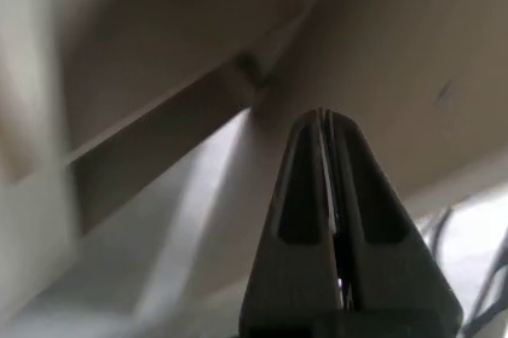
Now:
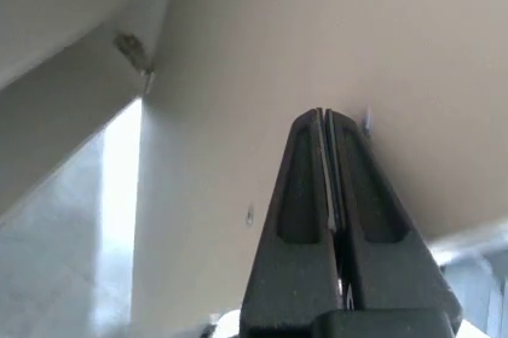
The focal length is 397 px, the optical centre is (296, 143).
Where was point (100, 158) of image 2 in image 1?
[207, 163]
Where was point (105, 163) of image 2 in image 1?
[211, 168]
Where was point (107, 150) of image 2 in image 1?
[213, 156]
